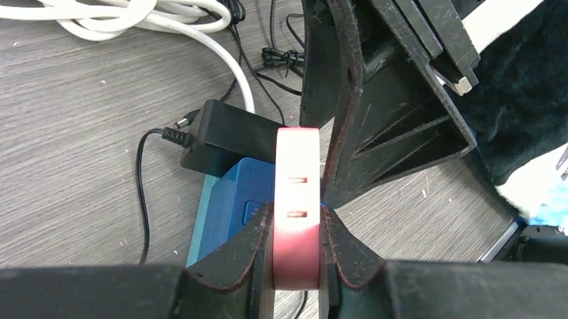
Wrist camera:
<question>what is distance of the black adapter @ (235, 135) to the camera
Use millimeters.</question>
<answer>209 millimeters</answer>
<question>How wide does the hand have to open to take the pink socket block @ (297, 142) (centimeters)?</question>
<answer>1.6 centimeters</answer>
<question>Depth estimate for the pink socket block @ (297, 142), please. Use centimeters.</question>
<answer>13.0 centimeters</answer>
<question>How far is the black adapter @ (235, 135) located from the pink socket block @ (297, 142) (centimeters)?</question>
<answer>8.9 centimeters</answer>
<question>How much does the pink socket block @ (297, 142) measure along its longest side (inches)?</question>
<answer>2.4 inches</answer>
